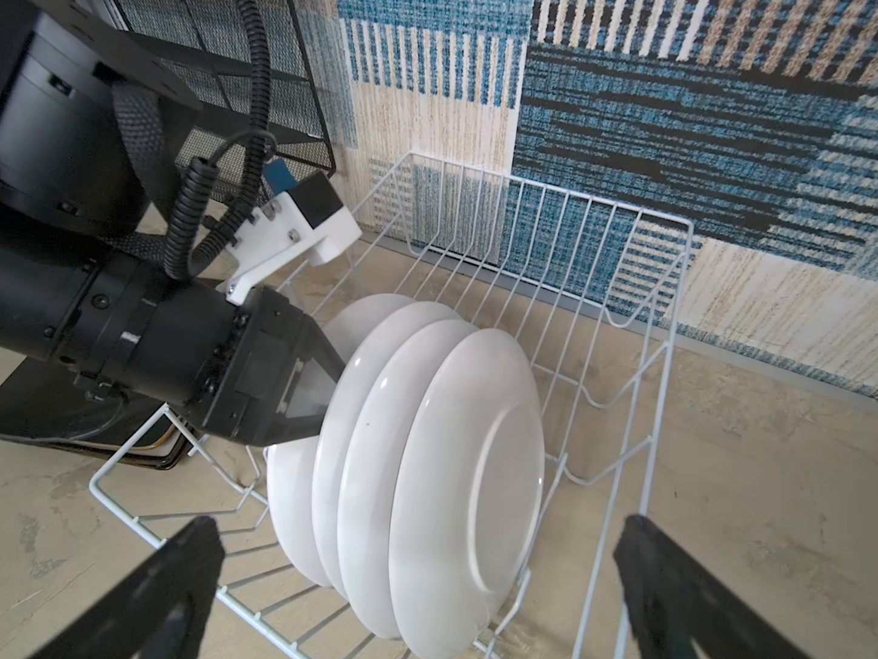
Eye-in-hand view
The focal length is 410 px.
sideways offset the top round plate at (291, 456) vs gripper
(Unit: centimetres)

7.0 centimetres to the left

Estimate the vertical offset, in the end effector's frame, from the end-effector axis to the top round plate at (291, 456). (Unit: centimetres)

8.3 centimetres down

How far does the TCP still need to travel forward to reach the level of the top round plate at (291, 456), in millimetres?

roughly 109 millimetres

